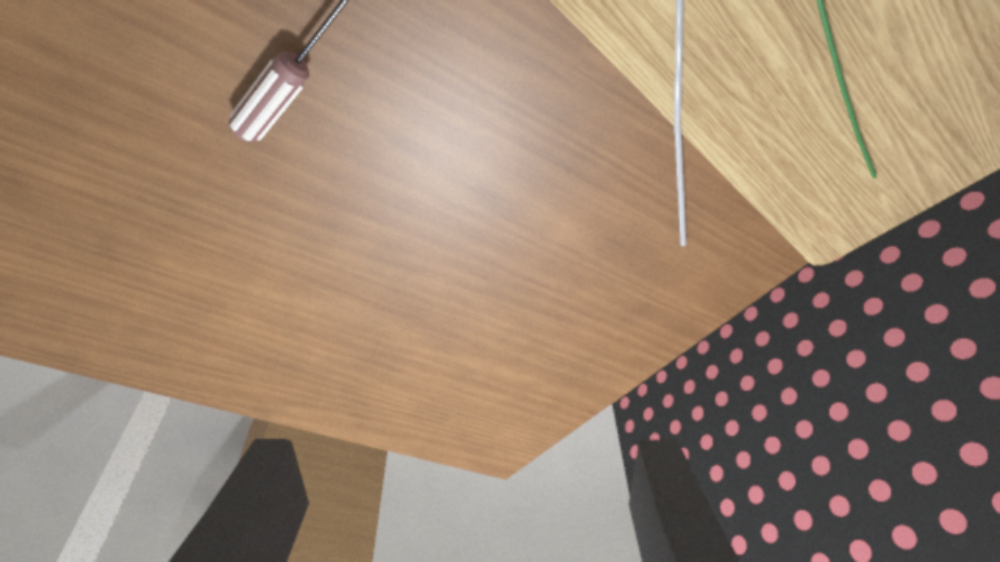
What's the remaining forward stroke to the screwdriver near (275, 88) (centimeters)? 25 centimeters
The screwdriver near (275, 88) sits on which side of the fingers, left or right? Left
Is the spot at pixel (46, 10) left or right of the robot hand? Left
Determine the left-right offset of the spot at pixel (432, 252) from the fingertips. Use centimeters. Left 5 centimeters
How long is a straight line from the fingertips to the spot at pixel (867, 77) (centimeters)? 37 centimeters
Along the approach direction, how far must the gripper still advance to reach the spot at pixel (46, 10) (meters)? 0.25 meters
